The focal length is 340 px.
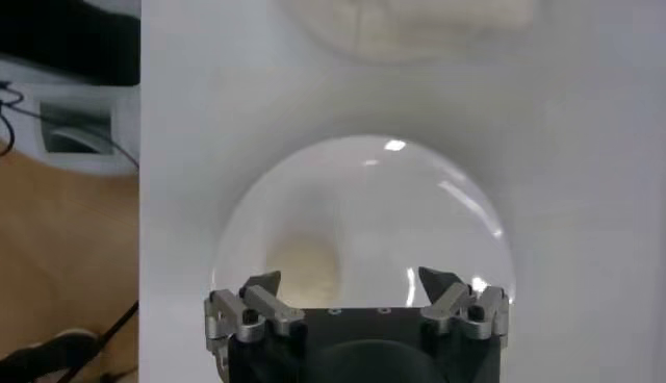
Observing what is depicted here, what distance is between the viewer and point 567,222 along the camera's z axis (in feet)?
1.265

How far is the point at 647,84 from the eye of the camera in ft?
1.262

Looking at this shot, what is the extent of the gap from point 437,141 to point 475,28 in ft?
0.425

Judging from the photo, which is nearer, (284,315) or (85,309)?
(284,315)

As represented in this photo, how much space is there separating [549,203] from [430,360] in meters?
0.330

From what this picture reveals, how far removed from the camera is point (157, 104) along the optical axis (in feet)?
1.163

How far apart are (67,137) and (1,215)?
49.5cm

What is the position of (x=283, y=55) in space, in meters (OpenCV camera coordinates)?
(-0.055, -0.150, 0.360)

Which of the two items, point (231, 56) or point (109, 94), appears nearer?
point (231, 56)

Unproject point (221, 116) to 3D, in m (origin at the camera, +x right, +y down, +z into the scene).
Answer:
(-0.120, -0.086, 0.358)

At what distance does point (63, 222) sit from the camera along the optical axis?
3.521ft

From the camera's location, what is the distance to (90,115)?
0.848 metres

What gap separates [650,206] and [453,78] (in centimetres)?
27.3

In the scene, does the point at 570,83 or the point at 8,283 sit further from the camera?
the point at 8,283

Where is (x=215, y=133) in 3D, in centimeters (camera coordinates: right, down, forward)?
(-12.6, -6.7, 35.9)

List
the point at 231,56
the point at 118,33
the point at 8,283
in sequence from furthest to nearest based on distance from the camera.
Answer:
the point at 8,283, the point at 118,33, the point at 231,56

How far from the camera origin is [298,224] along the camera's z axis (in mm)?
355

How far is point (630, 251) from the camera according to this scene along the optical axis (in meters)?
0.391

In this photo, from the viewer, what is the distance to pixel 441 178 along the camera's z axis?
0.355 metres

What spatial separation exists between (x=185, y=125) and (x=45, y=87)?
71.5cm

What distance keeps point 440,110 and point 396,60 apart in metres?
0.072

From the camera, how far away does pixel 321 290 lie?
36.2 cm

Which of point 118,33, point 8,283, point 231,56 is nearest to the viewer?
point 231,56
